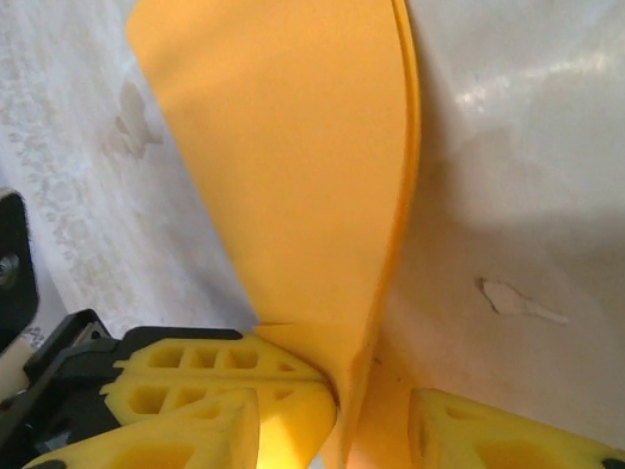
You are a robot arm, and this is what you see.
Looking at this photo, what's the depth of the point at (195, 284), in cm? 20.7 centimetres
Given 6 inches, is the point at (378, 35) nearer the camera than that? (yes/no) yes
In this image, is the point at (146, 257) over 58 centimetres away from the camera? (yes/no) no
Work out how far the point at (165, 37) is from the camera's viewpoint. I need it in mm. 142 millimetres
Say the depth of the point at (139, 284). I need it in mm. 285 millimetres
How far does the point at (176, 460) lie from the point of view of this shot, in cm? 7.2 centimetres
